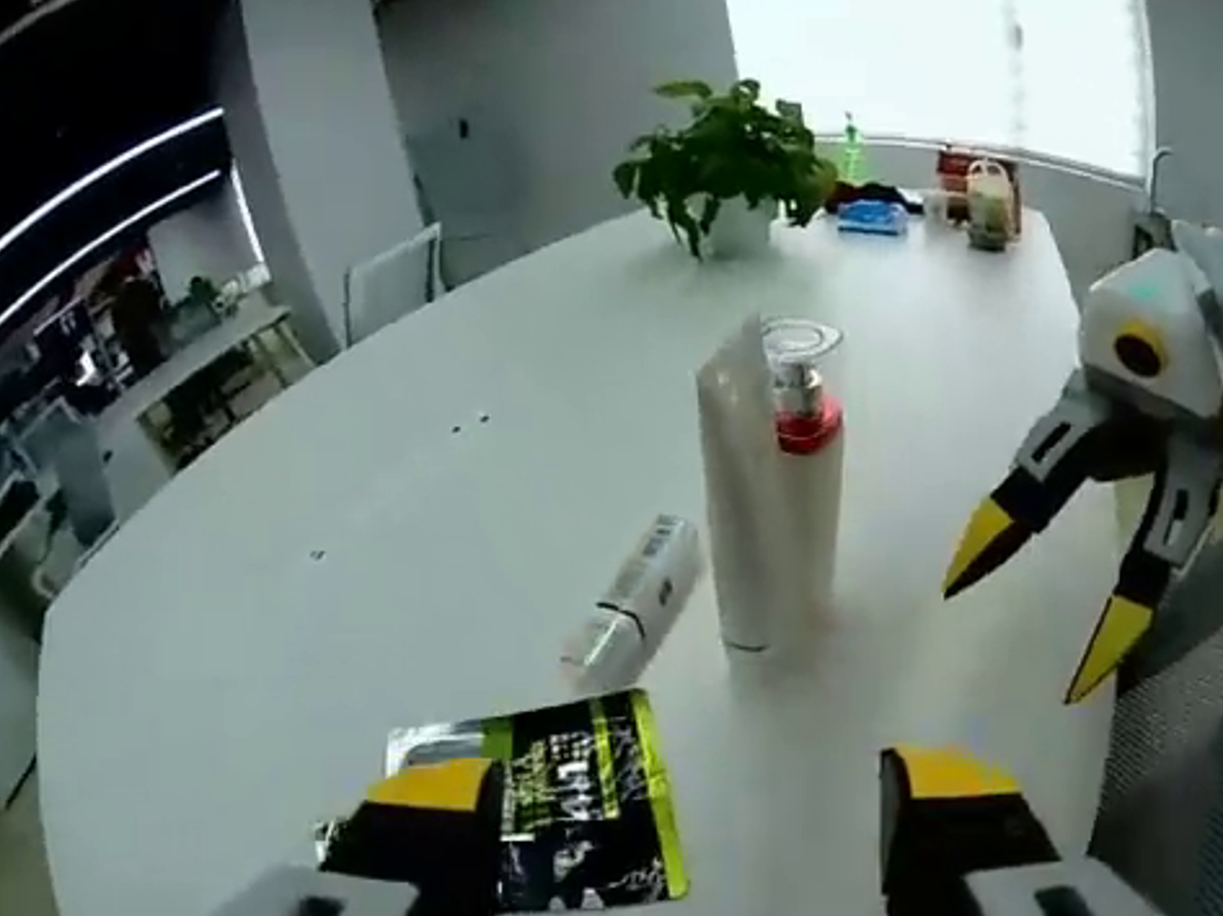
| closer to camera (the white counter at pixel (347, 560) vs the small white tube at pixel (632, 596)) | The small white tube. |
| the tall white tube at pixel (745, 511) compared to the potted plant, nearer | The tall white tube. |
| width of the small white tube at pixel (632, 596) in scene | 4.7 cm. |
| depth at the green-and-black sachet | 24.2 cm. |
